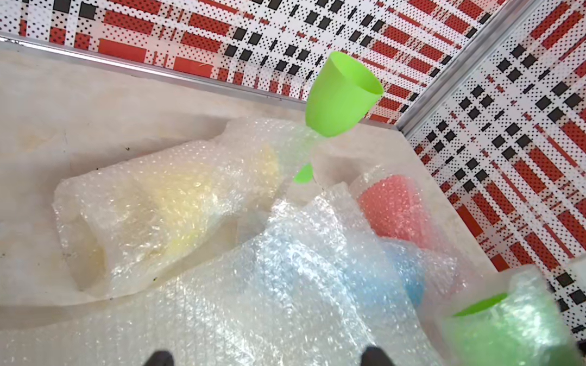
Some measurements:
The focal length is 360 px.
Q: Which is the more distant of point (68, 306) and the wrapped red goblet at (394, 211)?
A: It's the wrapped red goblet at (394, 211).
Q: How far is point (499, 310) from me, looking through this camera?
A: About 0.343 m from the camera.
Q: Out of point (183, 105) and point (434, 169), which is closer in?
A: Point (183, 105).
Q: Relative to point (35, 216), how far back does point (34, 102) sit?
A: About 0.064 m.
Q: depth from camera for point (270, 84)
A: That's 0.704 m.
